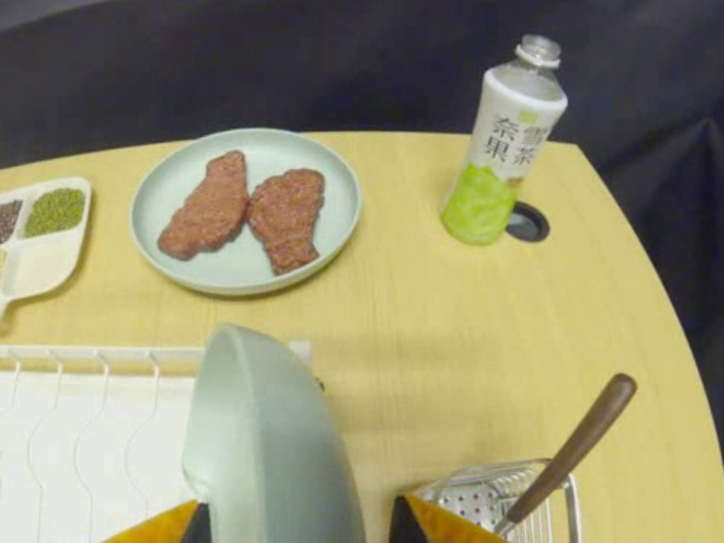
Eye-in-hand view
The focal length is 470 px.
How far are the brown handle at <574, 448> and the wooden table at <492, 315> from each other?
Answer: About 21.3 cm
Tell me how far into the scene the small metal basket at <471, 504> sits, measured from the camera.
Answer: About 25.1 cm
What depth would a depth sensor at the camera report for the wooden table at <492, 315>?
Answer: About 39.1 cm
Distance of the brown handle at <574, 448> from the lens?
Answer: About 18.4 cm
